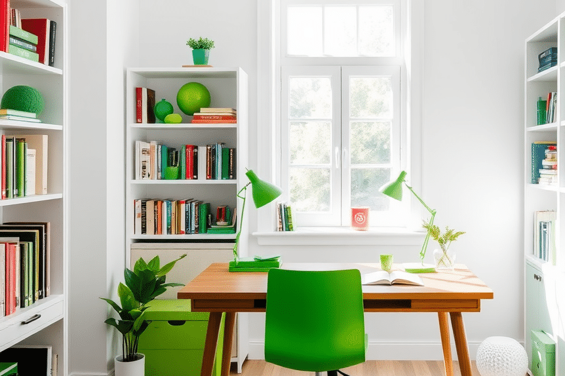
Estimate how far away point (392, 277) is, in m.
2.955
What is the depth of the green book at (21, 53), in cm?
271.5
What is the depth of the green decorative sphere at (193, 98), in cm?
409.0
